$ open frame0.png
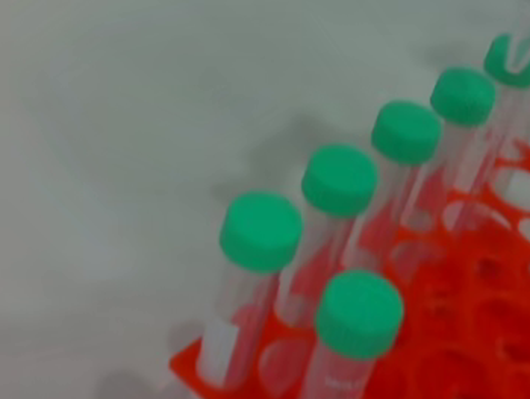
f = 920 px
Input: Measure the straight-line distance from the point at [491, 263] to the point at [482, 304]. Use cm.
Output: 3.4 centimeters
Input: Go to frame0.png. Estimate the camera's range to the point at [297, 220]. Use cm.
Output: 23.6 centimeters
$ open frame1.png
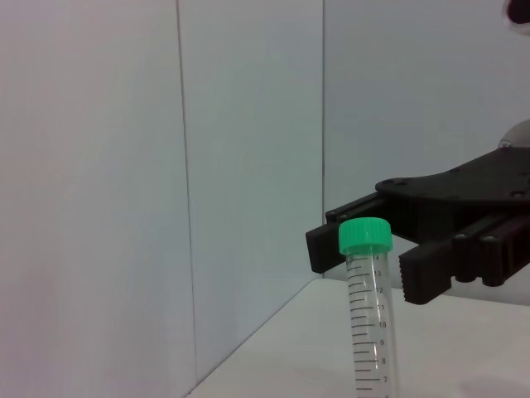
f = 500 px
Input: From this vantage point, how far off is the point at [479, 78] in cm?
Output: 69.1 centimeters
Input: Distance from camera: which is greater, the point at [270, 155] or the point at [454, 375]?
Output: the point at [270, 155]
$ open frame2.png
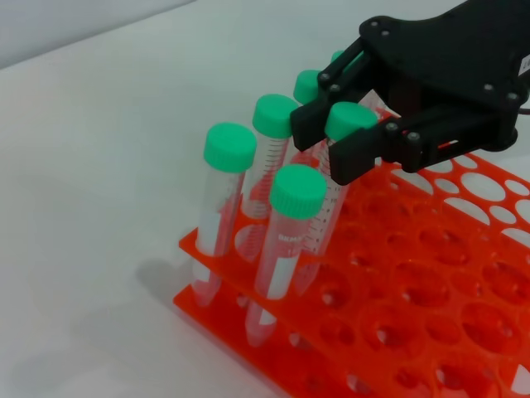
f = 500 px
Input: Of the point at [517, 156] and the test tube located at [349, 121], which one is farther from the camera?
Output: the point at [517, 156]
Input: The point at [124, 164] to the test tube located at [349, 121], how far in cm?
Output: 18.8 centimeters
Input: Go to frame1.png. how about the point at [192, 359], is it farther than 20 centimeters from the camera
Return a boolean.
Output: true
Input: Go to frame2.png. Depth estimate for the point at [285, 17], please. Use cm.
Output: 58.1 centimeters
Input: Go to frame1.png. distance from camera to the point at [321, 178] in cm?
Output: 81.6 centimeters
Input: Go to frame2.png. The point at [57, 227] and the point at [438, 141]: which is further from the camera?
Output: the point at [57, 227]
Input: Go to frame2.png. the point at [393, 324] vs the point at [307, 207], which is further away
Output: the point at [393, 324]
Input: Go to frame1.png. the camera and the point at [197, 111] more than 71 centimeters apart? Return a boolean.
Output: false
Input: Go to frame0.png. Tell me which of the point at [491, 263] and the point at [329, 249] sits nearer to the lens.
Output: the point at [329, 249]
